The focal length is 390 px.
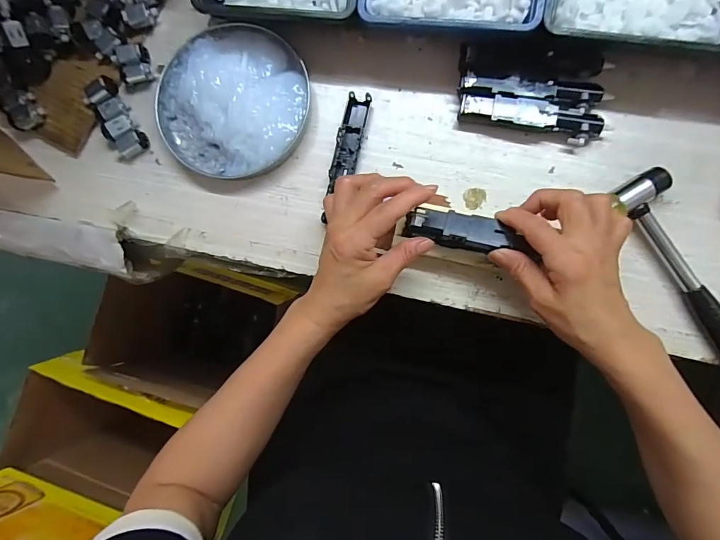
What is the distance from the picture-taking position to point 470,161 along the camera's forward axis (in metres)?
0.361

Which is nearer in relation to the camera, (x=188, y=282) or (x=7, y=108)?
(x=7, y=108)

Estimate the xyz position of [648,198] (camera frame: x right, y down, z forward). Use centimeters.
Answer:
(23.9, -5.9, 32.7)

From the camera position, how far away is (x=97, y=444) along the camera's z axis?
816 mm

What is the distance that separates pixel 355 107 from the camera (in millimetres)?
371

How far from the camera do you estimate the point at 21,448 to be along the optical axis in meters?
0.703

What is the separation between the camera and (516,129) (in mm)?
350

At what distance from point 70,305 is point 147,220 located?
0.934m

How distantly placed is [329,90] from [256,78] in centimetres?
6.8

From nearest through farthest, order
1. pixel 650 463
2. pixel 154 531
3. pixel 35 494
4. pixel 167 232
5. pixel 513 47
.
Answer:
pixel 154 531, pixel 650 463, pixel 513 47, pixel 167 232, pixel 35 494

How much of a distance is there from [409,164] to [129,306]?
644mm

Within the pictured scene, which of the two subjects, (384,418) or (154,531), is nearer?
(154,531)

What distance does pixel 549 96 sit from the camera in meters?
0.338

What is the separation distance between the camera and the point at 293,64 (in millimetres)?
376

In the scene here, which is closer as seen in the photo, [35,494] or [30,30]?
[30,30]

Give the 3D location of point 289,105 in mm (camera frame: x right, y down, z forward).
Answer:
(-64, -150, 360)

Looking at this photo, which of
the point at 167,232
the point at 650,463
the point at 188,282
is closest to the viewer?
the point at 650,463

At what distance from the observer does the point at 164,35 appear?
0.408 meters

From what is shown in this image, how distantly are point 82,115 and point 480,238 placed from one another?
40.0 cm

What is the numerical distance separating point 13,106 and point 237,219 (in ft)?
0.815

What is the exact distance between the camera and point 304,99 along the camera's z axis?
0.365m

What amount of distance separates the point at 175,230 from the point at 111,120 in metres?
0.121

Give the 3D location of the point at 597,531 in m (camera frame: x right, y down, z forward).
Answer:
(0.461, 0.508, 0.768)
